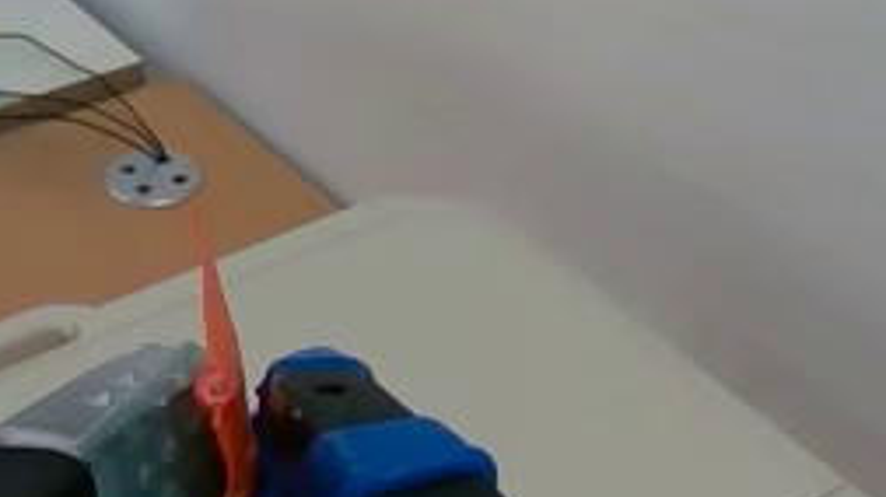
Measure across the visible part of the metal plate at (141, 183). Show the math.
Real span ≈ 7.4 cm
Edges: (106, 180), (201, 180)
Apparent span = 201 − 106 = 95 px
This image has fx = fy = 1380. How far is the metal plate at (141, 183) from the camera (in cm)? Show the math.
Depth = focal length × real span ÷ apparent span = 1380 × 7.4 ÷ 95 = 107.5 cm
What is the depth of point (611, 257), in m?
0.851
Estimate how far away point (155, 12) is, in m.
1.183
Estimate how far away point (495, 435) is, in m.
0.594
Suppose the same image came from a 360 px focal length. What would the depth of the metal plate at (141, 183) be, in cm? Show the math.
Depth = focal length × real span ÷ apparent span = 360 × 7.4 ÷ 95 = 28.0 cm
